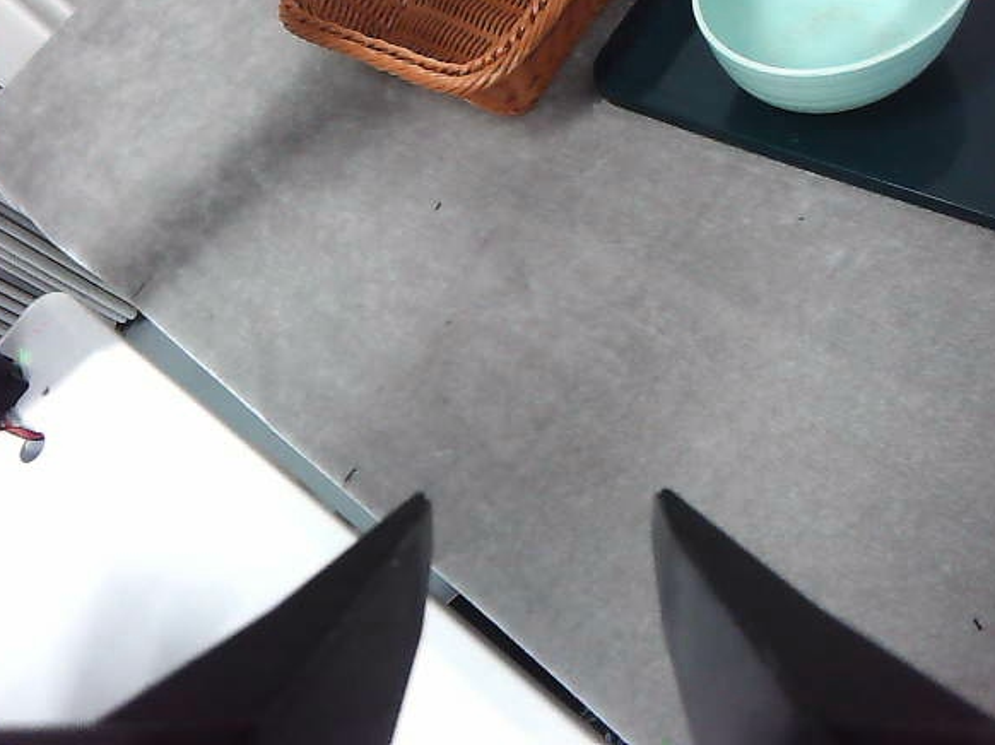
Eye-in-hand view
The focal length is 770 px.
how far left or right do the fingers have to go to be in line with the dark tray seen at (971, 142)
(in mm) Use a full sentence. To be in line with the dark tray, the fingertips should slide 188 mm right.
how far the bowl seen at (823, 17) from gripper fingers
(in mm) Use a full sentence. From the end effector fingertips to the bowl it is 353 mm.
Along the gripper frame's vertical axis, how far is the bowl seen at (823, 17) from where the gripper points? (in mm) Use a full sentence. The gripper's vertical error to the bowl seen at (823, 17), expressed in its own frame, is 79 mm up.
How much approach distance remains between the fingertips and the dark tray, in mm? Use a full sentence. In the pointing direction, the distance still to close between the jaws and the dark tray is 240 mm.
